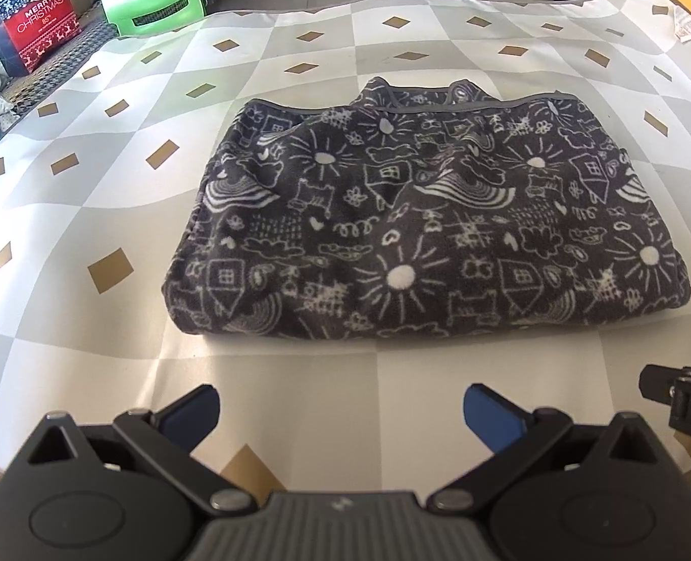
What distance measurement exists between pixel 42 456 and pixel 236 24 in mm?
885

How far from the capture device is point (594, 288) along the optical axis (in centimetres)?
21.0

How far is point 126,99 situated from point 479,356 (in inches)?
27.47

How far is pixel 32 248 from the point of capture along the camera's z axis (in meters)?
0.314

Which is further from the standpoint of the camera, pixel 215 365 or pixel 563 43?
pixel 563 43

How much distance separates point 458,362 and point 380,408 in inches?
2.36

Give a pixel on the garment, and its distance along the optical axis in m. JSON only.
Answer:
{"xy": [429, 225], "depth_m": 0.229}

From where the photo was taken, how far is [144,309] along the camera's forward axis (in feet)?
0.963

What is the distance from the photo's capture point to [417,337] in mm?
251

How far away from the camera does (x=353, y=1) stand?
69.8 centimetres

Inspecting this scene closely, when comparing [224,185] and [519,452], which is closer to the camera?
[519,452]

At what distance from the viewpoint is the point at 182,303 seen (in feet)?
0.772

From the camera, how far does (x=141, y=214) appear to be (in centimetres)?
36.6

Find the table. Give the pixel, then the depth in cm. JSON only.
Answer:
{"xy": [282, 48], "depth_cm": 60.2}

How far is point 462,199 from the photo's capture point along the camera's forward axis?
0.795 feet

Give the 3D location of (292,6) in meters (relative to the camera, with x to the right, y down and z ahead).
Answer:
(-0.245, -1.313, 1.437)

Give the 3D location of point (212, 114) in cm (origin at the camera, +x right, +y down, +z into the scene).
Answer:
(-17.6, -22.3, 44.6)

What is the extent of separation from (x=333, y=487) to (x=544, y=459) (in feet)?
0.551

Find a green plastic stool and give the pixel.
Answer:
[151,1]

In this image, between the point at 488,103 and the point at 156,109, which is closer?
the point at 488,103
